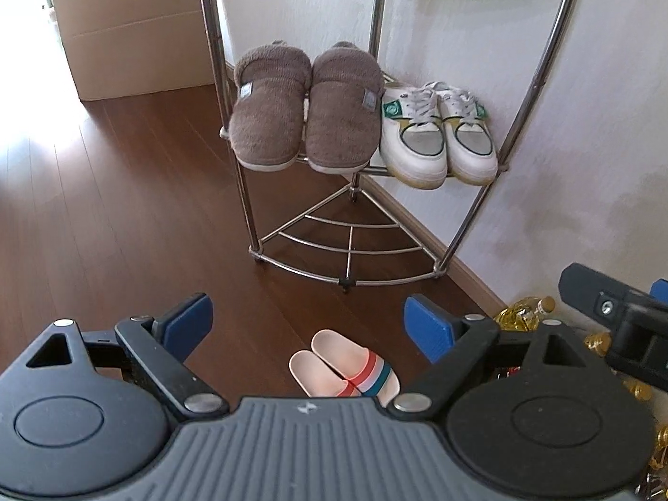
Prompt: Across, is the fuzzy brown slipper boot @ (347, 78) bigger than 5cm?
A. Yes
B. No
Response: A

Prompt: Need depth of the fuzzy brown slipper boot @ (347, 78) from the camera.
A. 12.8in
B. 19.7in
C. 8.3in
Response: B

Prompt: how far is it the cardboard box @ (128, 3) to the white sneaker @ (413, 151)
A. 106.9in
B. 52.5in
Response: B

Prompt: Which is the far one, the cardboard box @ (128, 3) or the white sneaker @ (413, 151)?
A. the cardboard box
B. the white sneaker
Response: A

